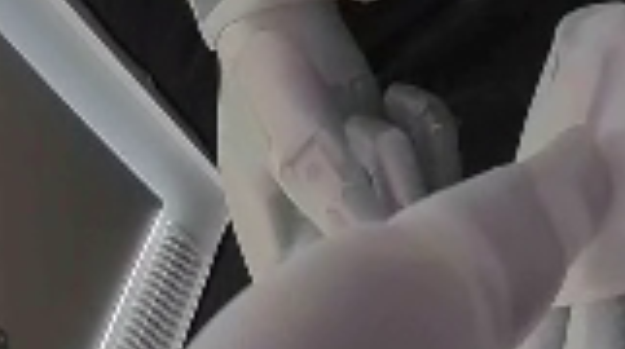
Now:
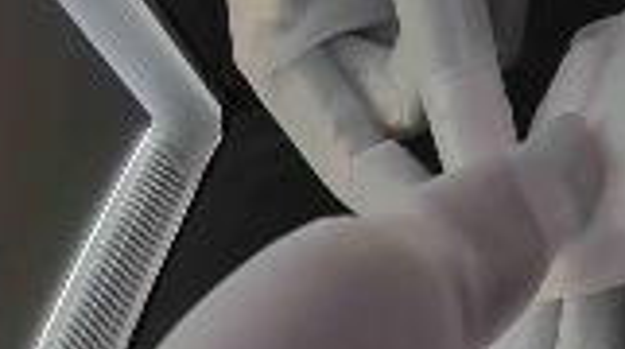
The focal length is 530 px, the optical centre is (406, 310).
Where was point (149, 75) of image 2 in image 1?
[157, 162]
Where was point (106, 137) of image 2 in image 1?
[119, 227]
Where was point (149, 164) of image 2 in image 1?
[161, 250]
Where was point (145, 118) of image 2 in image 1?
[156, 203]
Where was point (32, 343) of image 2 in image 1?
out of view
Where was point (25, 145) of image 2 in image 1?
[39, 241]
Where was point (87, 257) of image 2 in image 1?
[108, 346]
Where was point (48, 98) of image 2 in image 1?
[59, 194]
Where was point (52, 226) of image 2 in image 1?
[72, 318]
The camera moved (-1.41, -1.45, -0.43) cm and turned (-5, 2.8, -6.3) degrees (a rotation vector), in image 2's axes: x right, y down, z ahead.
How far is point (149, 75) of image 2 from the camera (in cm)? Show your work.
In image 1: (157, 162)
Lens distortion: too large to triangulate
Depth ≈ 138.6 cm
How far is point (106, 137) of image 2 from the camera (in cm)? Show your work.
In image 1: (119, 227)
Lens distortion: too large to triangulate
Depth ≈ 129.3 cm
